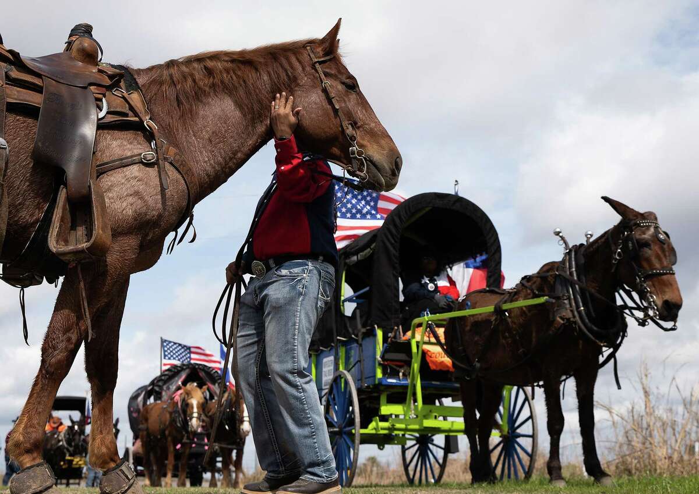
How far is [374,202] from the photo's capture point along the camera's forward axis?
11.8 m

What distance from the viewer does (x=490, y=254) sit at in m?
9.48

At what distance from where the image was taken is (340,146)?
369cm

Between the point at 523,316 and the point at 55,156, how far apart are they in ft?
18.6

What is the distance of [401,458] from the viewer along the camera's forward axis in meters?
11.7

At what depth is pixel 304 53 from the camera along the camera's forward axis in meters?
3.77

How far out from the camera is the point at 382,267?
877 centimetres

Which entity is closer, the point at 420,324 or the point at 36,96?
the point at 36,96

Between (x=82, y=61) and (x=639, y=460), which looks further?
(x=639, y=460)

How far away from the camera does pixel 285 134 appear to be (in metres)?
3.49

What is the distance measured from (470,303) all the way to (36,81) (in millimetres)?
6442

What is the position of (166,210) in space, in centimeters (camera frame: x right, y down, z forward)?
(-78, -16, 312)

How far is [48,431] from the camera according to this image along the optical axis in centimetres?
1948

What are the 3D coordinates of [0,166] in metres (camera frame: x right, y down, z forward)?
(-1.33, -0.31, 2.80)

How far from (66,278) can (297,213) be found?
1.16 meters

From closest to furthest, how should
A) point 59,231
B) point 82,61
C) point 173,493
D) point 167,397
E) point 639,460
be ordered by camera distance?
point 59,231 → point 82,61 → point 173,493 → point 639,460 → point 167,397

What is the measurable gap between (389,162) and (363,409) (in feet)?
21.6

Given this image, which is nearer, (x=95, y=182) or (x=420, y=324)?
(x=95, y=182)

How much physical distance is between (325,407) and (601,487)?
13.9 ft

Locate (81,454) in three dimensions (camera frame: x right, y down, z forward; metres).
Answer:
(-7.21, 5.57, 19.73)

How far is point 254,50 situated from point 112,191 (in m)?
1.21

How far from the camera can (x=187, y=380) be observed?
20.4 m

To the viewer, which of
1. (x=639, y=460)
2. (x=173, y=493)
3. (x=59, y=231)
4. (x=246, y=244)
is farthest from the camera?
(x=639, y=460)
